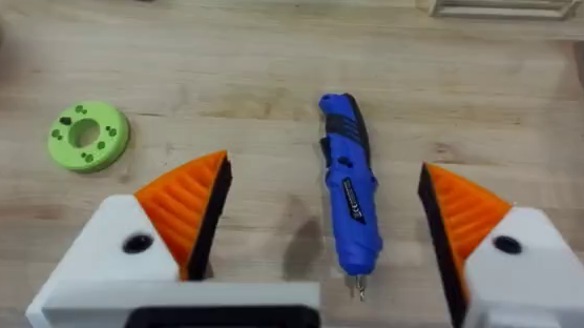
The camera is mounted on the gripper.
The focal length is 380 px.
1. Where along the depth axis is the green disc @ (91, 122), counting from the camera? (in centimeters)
47.2
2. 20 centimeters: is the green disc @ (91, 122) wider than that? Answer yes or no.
No
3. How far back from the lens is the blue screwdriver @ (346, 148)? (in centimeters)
42.8
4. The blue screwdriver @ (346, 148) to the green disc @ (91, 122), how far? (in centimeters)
31.3
